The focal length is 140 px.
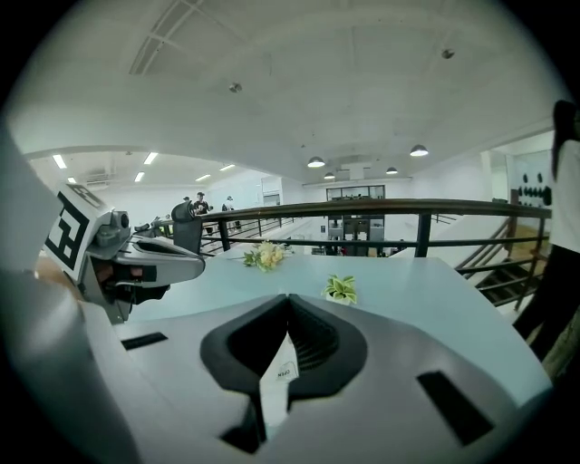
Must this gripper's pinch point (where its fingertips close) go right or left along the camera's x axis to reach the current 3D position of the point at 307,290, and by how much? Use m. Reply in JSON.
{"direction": "right", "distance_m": 0.058}

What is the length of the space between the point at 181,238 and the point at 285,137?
4264mm

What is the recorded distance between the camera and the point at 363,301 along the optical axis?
1.044ft

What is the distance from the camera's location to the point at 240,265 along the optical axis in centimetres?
61.0

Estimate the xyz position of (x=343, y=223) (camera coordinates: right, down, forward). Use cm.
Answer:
(282.7, -32.3, 717.3)

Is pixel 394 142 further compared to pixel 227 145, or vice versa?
pixel 394 142

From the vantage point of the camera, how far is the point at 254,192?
5.644 metres

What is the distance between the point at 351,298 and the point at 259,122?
4143mm

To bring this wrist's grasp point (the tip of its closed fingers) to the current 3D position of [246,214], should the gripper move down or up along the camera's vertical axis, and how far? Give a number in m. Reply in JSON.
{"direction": "up", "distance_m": 0.158}

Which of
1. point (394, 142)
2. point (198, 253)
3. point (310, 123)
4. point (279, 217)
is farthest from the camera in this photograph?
point (394, 142)

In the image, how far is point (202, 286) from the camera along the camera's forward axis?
43.3 cm

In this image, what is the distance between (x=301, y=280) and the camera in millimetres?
461

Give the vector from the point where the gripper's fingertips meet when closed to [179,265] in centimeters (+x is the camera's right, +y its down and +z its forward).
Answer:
(-11.6, -1.2, 1.8)

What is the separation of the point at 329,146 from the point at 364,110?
6.508 feet

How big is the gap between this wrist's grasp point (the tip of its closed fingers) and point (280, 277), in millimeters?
404

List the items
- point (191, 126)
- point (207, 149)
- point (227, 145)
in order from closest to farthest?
1. point (191, 126)
2. point (207, 149)
3. point (227, 145)

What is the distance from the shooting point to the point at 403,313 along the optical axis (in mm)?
245

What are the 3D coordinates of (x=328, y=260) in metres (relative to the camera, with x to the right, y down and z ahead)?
(0.171, 0.143, 0.604)

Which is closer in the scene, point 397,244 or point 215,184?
point 397,244

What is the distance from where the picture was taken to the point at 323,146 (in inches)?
178.08

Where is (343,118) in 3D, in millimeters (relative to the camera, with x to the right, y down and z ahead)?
(1458, -3069, 3025)

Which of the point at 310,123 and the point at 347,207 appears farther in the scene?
the point at 310,123

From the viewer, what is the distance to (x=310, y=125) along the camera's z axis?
3.372m

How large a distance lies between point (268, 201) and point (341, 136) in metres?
3.744

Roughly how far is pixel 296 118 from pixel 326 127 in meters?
1.019

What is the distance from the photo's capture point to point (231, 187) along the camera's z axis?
5.712 metres

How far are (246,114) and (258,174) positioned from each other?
303.6cm
